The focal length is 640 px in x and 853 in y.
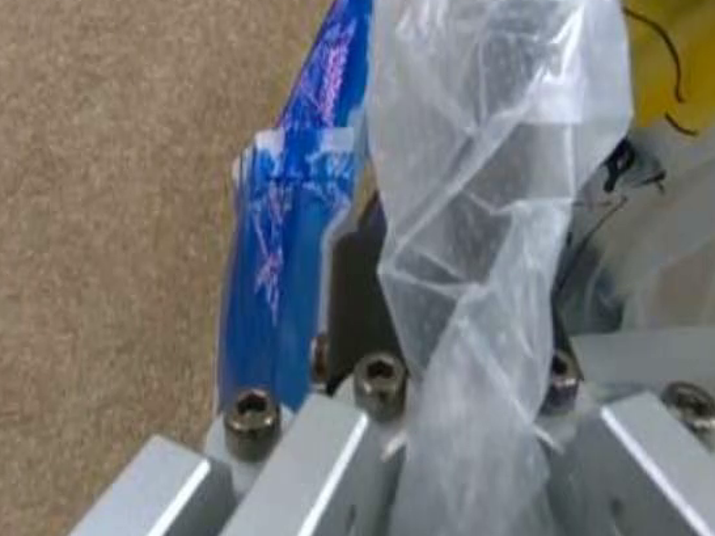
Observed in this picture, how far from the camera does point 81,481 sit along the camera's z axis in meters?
0.330

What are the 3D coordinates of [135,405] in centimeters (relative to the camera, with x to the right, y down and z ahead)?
(-11.9, 5.5, 34.2)

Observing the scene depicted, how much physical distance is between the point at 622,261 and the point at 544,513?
19.8cm

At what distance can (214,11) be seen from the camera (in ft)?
1.289

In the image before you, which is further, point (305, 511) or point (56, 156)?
point (56, 156)

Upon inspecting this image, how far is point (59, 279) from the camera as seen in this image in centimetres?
34.6

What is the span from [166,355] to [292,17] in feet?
0.580

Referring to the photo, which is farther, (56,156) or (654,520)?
(56,156)

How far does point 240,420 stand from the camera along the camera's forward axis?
0.097 m

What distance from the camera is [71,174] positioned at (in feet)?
1.173

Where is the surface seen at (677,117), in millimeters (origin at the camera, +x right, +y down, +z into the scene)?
(118, -42, 229)

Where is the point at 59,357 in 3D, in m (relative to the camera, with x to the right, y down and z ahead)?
(-0.159, 0.035, 0.339)

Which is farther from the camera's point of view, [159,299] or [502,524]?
[159,299]

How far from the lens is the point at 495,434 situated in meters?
0.096

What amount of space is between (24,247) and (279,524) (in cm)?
32.4

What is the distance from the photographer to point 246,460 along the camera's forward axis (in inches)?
3.75

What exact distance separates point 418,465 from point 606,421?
28 millimetres

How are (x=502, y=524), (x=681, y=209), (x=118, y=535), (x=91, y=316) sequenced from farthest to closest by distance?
(x=91, y=316), (x=681, y=209), (x=502, y=524), (x=118, y=535)

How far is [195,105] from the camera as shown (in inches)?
14.95

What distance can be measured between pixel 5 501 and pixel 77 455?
0.121 feet

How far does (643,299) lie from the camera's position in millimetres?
281

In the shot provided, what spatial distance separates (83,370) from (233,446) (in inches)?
10.89

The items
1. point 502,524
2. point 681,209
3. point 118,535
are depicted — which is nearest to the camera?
point 118,535
